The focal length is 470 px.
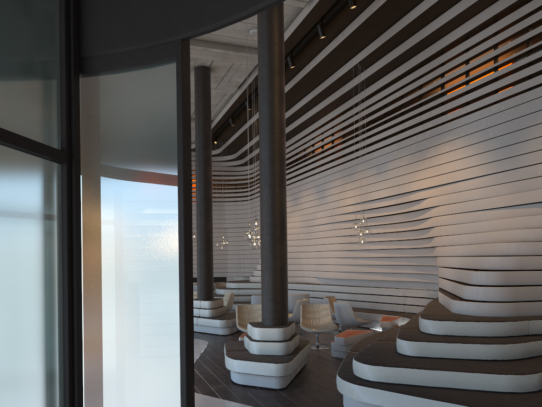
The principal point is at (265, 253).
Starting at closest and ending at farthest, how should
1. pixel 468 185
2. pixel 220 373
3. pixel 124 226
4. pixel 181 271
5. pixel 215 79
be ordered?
1. pixel 181 271
2. pixel 124 226
3. pixel 220 373
4. pixel 468 185
5. pixel 215 79

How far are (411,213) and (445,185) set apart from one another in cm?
126

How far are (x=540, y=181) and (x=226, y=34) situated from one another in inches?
254

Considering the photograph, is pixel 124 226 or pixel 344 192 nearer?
pixel 124 226

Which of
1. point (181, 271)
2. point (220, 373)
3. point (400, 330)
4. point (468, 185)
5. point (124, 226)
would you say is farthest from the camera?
point (468, 185)

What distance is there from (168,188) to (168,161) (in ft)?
0.34

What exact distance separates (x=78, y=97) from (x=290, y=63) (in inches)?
352

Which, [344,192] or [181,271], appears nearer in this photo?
[181,271]

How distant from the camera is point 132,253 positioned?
1.83 metres

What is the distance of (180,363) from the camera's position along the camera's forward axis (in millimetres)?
1713

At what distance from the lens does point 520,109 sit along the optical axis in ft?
21.9

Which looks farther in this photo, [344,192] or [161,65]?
[344,192]

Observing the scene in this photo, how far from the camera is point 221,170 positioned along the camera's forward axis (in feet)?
62.4

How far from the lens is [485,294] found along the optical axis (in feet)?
18.4

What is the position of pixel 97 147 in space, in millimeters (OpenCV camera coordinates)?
(-676, -428, 1878)

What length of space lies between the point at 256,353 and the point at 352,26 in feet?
20.4

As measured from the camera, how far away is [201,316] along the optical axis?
10.4m

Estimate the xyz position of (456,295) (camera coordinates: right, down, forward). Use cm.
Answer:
(268, 59, 654)

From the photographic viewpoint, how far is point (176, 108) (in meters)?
1.76

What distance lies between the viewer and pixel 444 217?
815 cm

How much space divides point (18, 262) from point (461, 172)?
7.56 m

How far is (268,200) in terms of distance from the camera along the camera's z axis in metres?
6.40

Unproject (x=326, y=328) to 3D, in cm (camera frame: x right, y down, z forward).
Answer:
(109, 132, 828)
